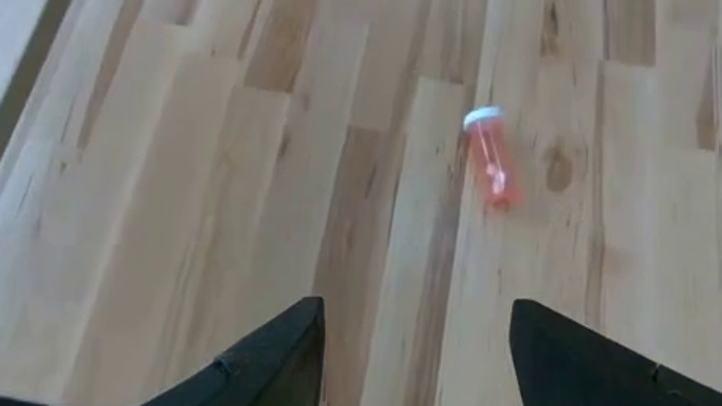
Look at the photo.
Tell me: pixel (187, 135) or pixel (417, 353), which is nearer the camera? pixel (417, 353)
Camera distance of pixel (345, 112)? about 37.2 centimetres
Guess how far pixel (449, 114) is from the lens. about 37.0 centimetres
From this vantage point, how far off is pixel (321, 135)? about 36.6 centimetres
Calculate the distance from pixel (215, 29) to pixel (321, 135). about 12.3 centimetres
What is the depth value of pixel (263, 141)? about 36.5 centimetres
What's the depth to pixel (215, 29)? about 40.1 centimetres
